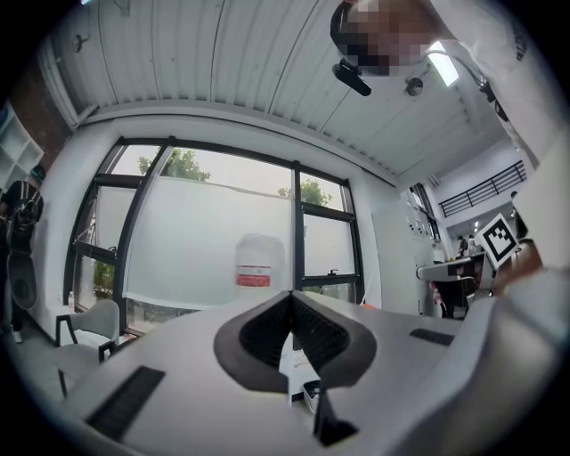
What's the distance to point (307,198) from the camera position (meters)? Around 1.712 m.
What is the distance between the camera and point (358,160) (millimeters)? 1783 mm, roughly.
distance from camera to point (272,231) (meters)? The depth is 1.394 m.
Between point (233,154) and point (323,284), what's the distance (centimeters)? About 186.4 cm apart.
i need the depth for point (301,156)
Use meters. 1.660 m from the camera.
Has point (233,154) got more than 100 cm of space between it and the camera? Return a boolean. True
